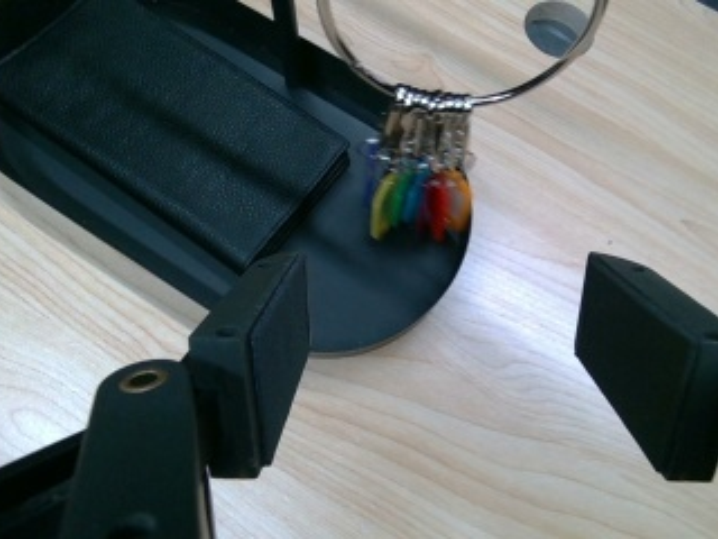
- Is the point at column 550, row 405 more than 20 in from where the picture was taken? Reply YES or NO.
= NO
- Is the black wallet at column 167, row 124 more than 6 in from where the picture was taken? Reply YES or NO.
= YES
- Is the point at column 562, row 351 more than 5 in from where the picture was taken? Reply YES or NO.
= YES
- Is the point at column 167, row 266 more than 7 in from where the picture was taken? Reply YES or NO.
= YES
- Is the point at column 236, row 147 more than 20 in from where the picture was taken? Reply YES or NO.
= NO
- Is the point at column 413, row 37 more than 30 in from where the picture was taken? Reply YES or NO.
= NO
